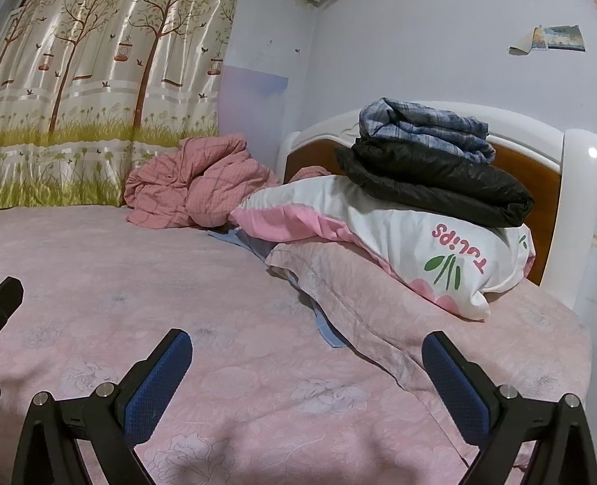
**Question:** In terms of depth, which comes first from the camera: the spot at column 388, row 30 or the spot at column 301, row 136?
**Answer:** The spot at column 388, row 30

**Question:** Estimate the distance that separates the spot at column 201, row 61 and the spot at column 388, row 30. [cm]
**Answer:** ~94.5 centimetres

**Question:** Compared with the spot at column 228, row 365, is the spot at column 493, row 105 farther from the camera?
**Answer:** Yes

**Question:** Which has the larger depth value, the spot at column 423, row 193 or the spot at column 201, row 61?
**Answer:** The spot at column 201, row 61

